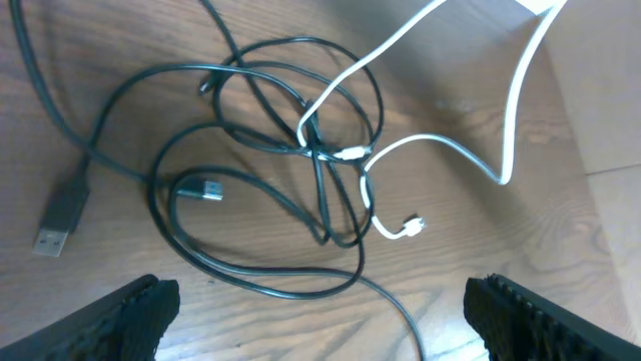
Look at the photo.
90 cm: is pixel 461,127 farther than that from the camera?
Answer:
no
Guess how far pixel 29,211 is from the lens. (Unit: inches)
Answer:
about 6.8 in
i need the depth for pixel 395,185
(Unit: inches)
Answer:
about 13.7 in
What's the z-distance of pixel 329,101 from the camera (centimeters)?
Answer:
about 31.9 cm
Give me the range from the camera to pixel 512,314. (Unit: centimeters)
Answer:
about 8.0 cm
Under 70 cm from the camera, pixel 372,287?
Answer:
yes
